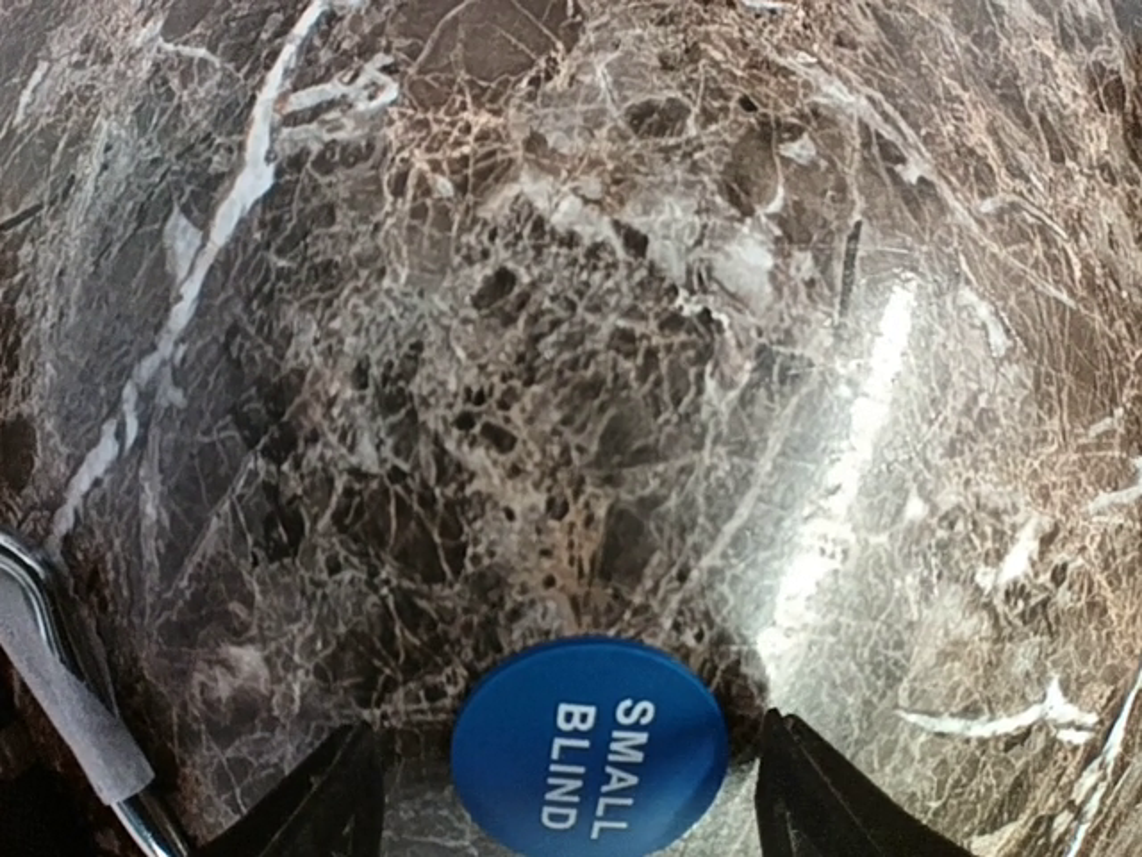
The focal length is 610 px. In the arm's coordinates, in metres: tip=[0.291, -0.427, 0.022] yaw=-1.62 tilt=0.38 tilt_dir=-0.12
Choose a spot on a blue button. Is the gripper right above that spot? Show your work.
Blue button: pixel (593, 741)
Where the gripper would land: (570, 755)
Offset right in the image ~ 0.004 m
Offset up in the image ~ 0.004 m
Image right, in the arm's axes = (cos(yaw), sin(yaw)) = (cos(-1.62), sin(-1.62)) = (-0.049, -0.999)
Image up, in the arm's axes = (-sin(yaw), cos(yaw)) = (0.999, -0.049)
Move = offset right * image right + offset up * image up = 0.004 * (-0.049, -0.999) + 0.004 * (0.999, -0.049) = (0.004, -0.004) m
Target = tip + move = (0.291, -0.427) + (0.004, -0.004) = (0.295, -0.431) m
Distance to move = sqrt(0.004**2 + (-0.004)**2) = 0.006 m
Lined up (within 0.02 m)? 0.006 < 0.02, so yes
